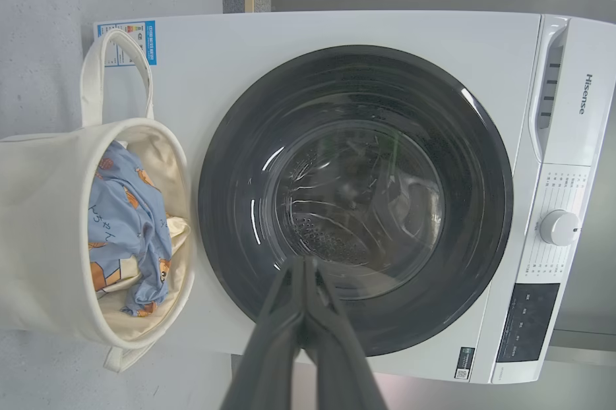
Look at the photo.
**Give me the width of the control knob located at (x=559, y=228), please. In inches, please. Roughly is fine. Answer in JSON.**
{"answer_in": 2}

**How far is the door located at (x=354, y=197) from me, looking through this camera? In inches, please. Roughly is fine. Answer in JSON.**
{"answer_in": 22}

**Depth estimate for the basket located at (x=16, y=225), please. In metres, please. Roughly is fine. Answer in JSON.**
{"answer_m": 0.33}

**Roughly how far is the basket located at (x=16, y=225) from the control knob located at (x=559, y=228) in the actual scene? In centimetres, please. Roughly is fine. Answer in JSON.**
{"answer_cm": 72}

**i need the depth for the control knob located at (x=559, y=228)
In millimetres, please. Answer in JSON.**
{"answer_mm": 506}

